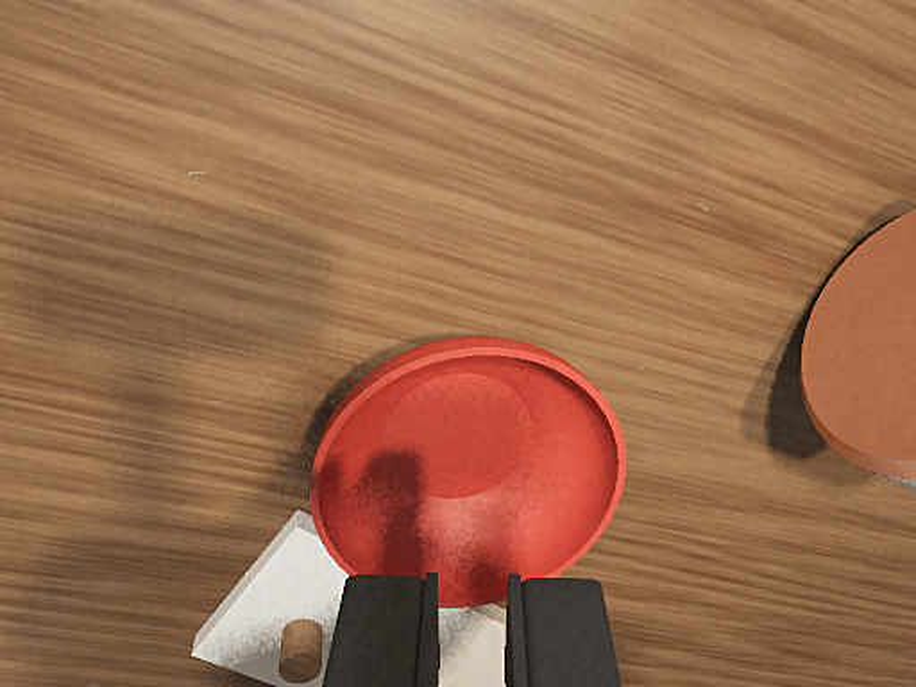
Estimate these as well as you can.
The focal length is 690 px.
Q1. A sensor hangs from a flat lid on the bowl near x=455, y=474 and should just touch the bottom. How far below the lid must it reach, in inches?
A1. 1.1 in

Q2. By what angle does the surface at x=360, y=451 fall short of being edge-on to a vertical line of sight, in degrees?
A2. 55°

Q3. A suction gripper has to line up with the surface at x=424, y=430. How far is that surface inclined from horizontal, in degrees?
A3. 0°

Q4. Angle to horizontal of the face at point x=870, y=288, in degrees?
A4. 90°

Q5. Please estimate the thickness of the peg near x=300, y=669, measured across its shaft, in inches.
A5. 0.6 in

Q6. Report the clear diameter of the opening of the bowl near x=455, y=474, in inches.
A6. 3.6 in

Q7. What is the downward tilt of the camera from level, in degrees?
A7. 63°

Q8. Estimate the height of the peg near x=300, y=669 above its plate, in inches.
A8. 0.6 in

